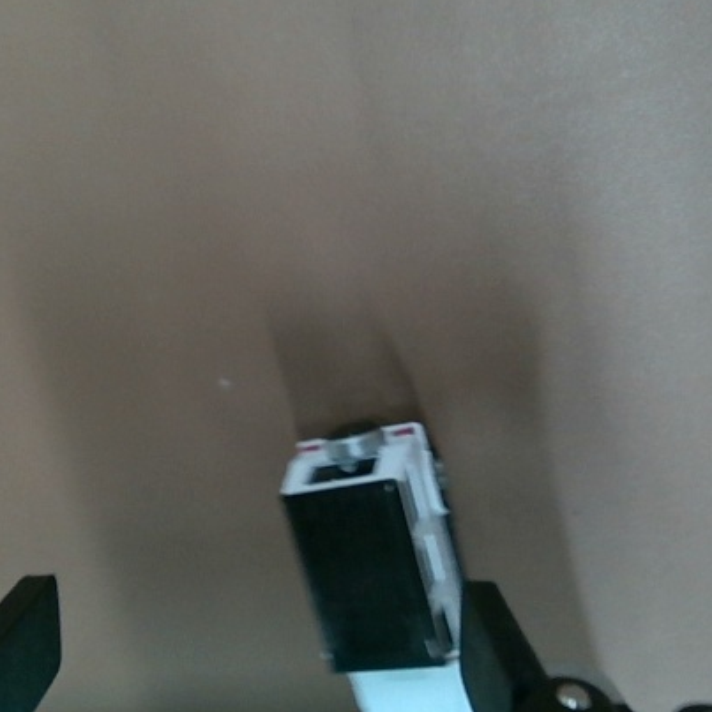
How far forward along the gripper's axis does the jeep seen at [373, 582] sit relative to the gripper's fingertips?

about 5.9 cm

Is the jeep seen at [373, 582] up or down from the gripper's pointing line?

down

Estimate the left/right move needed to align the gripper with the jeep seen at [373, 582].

right: 3.2 cm

